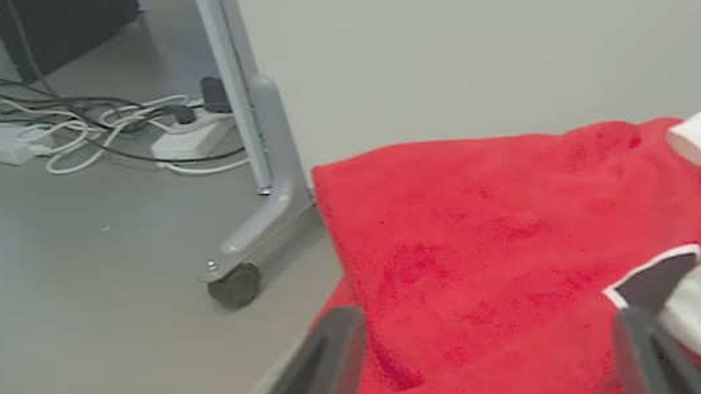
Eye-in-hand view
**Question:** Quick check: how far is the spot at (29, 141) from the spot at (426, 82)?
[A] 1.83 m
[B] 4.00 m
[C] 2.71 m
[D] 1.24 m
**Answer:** D

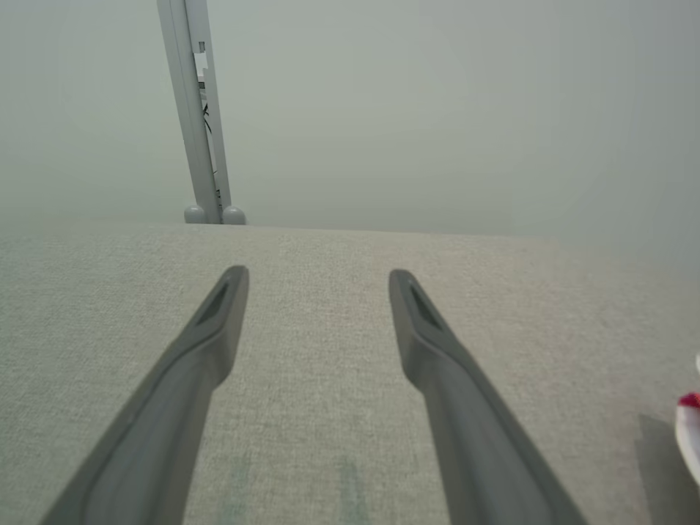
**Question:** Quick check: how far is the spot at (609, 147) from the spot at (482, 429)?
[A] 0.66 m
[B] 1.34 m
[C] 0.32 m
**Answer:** A

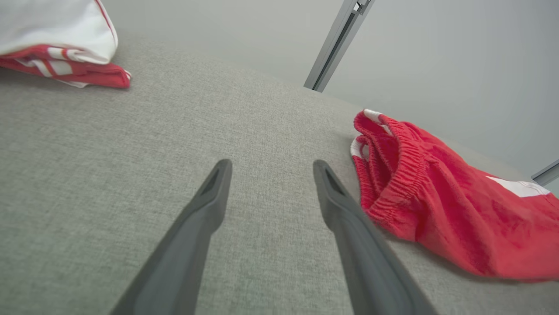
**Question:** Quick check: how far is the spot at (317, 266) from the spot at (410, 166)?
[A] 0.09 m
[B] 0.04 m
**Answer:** A

